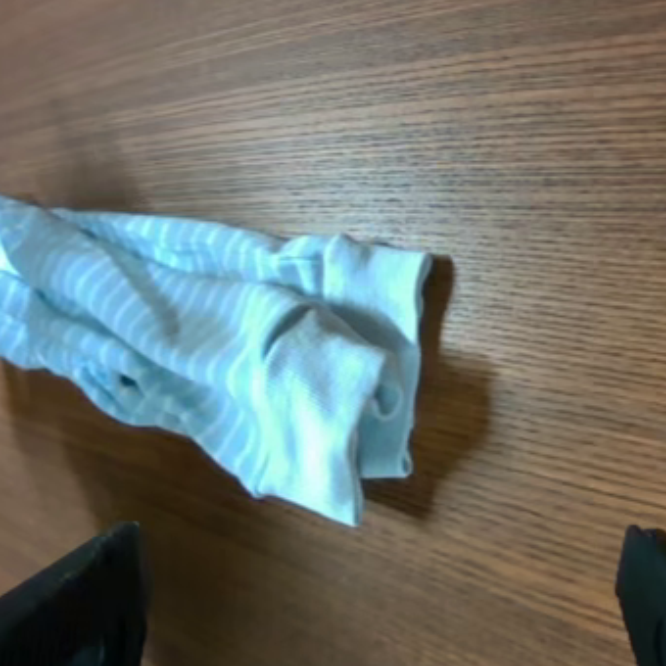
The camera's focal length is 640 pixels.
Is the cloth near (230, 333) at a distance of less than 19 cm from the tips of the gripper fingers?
yes
